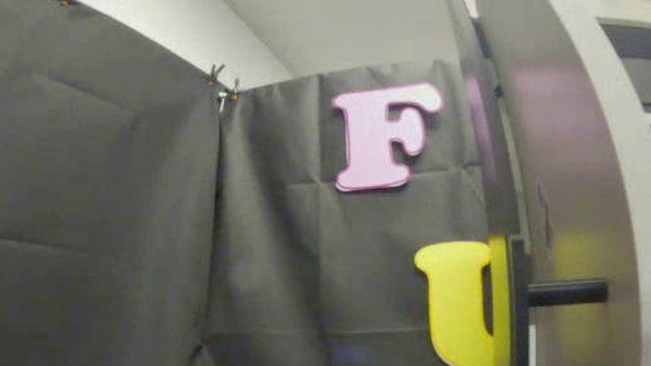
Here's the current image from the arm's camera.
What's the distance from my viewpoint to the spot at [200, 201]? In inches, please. I'd say 42.3 in.
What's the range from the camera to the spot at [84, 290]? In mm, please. Looks like 670 mm.
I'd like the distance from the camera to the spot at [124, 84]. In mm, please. About 934 mm from the camera.
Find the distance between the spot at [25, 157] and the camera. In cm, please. Roughly 63.2 cm from the viewpoint.
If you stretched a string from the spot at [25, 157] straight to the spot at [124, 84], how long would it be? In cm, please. The distance is about 37.9 cm.
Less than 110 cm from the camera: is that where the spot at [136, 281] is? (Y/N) Y
